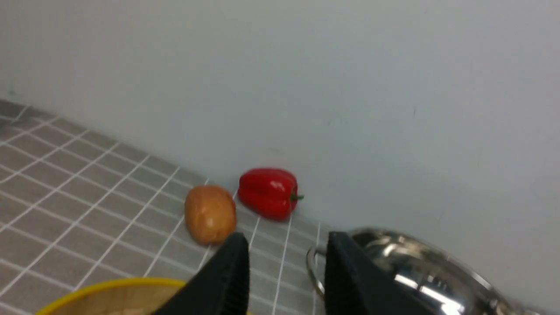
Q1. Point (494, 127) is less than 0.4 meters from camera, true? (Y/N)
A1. N

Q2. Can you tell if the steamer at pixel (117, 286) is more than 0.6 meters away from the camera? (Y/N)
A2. N

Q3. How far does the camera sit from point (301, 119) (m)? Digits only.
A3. 0.520

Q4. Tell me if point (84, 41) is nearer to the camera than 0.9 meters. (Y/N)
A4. Y

